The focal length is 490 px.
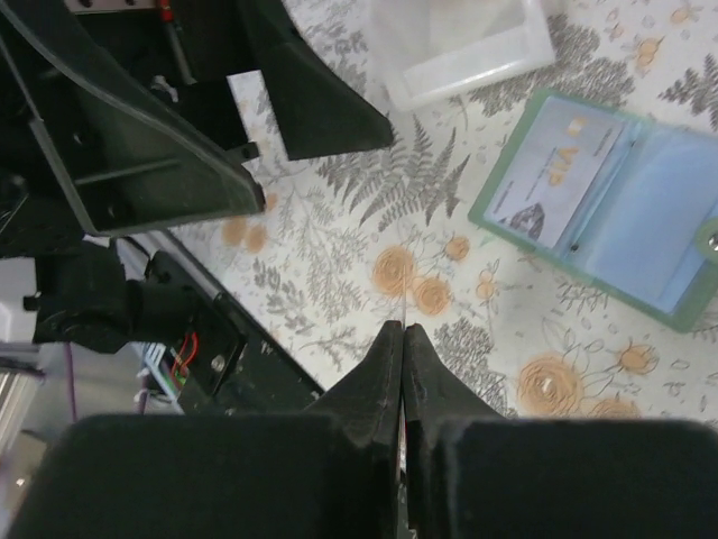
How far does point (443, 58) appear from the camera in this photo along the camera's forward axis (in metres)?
0.331

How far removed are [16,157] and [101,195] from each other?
4.80 inches

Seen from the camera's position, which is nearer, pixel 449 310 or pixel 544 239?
pixel 544 239

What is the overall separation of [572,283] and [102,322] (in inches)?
14.94

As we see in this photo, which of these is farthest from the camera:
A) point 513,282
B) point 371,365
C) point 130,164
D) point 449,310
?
point 449,310

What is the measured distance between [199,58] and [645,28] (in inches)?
10.54

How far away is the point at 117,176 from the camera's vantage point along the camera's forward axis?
0.649ft

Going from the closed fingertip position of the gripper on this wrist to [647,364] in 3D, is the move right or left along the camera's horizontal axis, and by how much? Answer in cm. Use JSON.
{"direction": "right", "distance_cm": 14.8}

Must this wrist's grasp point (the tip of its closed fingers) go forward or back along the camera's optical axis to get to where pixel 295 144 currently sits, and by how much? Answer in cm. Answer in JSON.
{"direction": "forward", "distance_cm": 12.8}

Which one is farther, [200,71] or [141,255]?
[141,255]

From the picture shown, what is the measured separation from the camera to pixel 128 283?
474 mm

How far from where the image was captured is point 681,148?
24.8cm

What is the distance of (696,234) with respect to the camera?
0.231m

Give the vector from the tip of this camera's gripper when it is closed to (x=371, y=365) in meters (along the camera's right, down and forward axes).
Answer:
(-0.011, 0.001, -0.044)

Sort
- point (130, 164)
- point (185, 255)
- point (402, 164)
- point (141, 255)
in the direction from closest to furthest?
point (130, 164), point (402, 164), point (185, 255), point (141, 255)

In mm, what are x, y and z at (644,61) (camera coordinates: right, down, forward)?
(179, -131, 287)

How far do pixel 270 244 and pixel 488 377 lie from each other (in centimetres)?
25.5

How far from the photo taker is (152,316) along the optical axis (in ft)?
1.582

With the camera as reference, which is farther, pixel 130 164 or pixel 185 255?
pixel 185 255

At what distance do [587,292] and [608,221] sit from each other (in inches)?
1.75

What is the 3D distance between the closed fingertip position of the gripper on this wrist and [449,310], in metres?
0.201

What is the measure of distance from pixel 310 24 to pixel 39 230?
1.083 feet

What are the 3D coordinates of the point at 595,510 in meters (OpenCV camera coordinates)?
(0.014, 0.015, 0.028)

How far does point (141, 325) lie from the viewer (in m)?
0.477

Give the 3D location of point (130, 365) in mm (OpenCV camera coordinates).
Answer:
(-267, 113, 597)

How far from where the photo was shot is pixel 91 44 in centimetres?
18.8

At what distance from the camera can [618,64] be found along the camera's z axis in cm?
29.7
